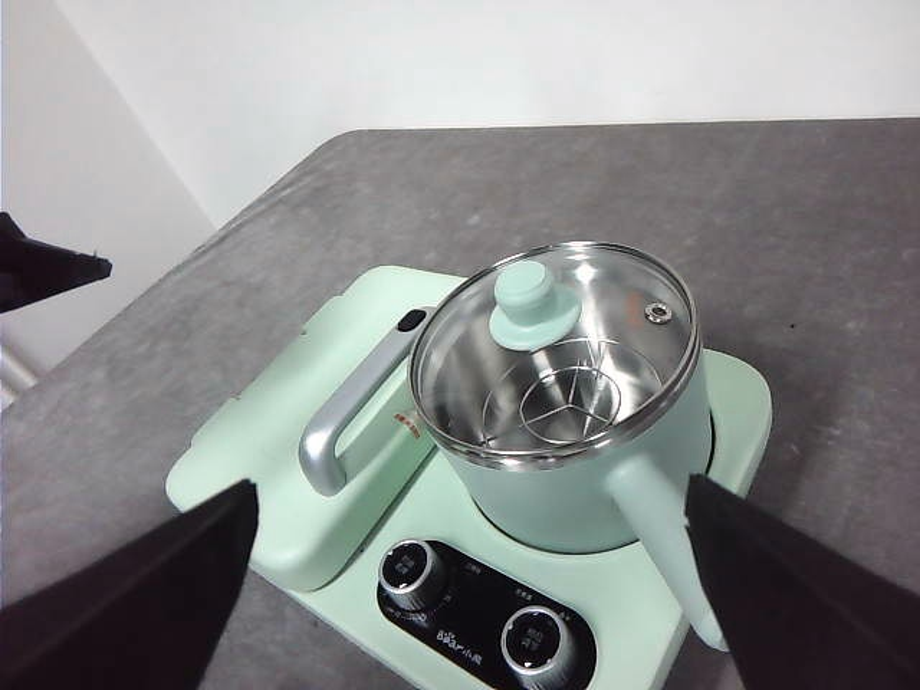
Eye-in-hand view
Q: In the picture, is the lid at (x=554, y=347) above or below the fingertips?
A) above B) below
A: A
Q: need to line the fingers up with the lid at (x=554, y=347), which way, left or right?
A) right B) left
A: A
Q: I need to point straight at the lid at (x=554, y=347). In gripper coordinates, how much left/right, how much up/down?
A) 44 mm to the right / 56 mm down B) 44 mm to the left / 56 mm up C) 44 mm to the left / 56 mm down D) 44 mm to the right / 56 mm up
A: A
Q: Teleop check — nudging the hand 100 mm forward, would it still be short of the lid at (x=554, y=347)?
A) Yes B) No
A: A
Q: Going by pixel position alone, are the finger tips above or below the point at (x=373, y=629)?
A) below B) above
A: B
